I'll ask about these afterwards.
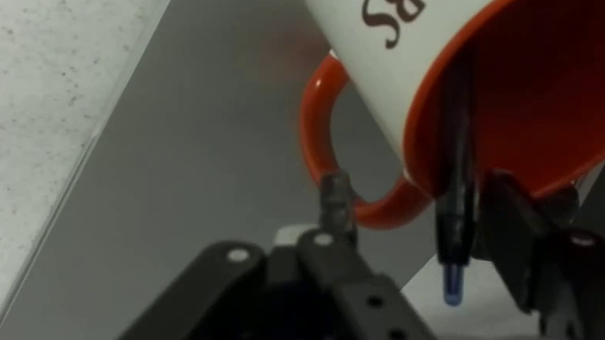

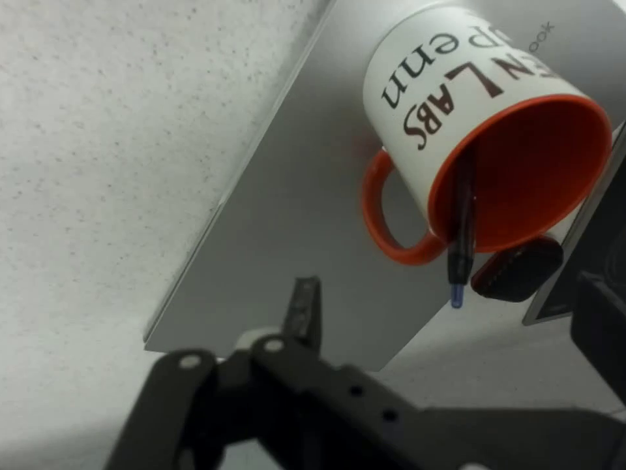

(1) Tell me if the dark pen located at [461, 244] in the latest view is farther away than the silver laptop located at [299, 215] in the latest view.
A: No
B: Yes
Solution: A
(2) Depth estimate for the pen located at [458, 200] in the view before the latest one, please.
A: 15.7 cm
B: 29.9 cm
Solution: A
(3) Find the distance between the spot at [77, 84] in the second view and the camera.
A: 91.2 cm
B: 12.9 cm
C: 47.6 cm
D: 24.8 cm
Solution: D
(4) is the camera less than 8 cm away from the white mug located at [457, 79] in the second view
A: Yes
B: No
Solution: B
